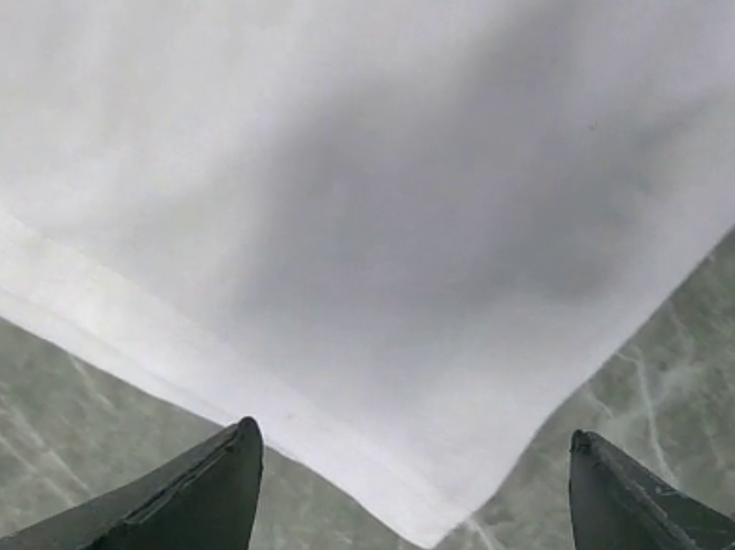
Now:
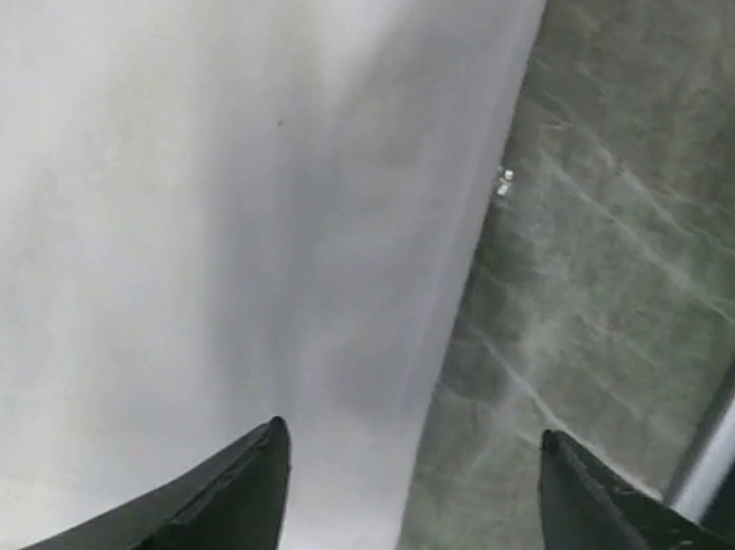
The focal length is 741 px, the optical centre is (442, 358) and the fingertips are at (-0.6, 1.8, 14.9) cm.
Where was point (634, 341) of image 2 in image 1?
out of view
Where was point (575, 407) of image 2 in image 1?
[676, 441]
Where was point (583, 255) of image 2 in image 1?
out of view
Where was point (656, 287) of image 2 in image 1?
out of view
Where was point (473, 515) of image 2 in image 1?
[550, 496]
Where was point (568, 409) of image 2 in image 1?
[669, 440]
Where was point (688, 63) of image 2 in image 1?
out of view
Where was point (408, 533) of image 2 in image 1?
[498, 492]
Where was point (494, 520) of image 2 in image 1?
[564, 507]
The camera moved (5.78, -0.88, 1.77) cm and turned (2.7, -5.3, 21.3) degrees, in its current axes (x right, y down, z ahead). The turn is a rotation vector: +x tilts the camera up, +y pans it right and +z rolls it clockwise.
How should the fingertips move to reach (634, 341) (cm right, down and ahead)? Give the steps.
In image 1: out of view, so can't triangulate
Depth ~ 17.7 cm
Right of the camera = (x - centre x) * depth / focal length = (634 - 442) * 17.7 / 741 = 4.6 cm
Down from the camera = (y - centre y) * depth / focal length = (341 - 358) * 17.7 / 741 = -0.4 cm
Offset = (right, down, depth) - fingertips = (4.6, -0.4, 17.7) - (-0.6, 1.8, 14.9) = (5.2, -2.2, 2.8) cm
If I closed now, would that point be between the fingertips? no
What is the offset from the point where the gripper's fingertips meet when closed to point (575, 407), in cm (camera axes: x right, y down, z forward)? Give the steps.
In image 1: (676, 441)
Lens distortion: small
Without the rotation = (676, 441) rotated by (-2.7, 5.3, -21.3) degrees = (775, 372)
Shift in x = 775 - 575 = 200 px
Pixels from centre = 775 - 442 = 333 px
Depth = (focal length * move right - pixels from centre * move ahead) / shift = (741 * 5.78 - 333 * 1.77) / 200 = (4282.98 - 589.41) / 200 = 3693.57 / 200 = 18.5 cm
Right of the camera = (x - centre x) * depth / focal length = (575 - 442) * 18.5 / 741 = 3.3 cm
Down from the camera = (y - centre y) * depth / focal length = (407 - 358) * 18.5 / 741 = 1.2 cm
Offset = (right, down, depth) - fingertips = (3.3, 1.2, 18.5) - (-0.6, 1.8, 14.9) = (3.9, -0.6, 3.6) cm
If I closed now, would that point be between the fingertips? no
